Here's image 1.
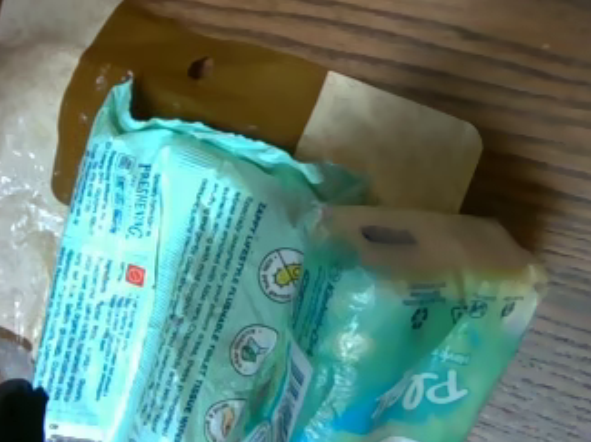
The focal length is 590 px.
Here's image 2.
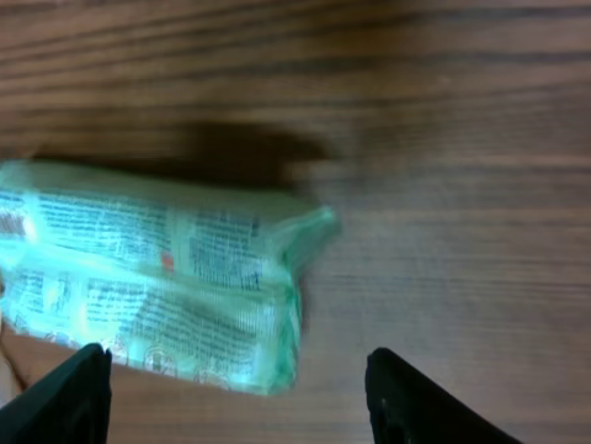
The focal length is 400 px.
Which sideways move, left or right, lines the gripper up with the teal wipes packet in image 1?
left
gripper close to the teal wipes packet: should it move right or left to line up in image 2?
left
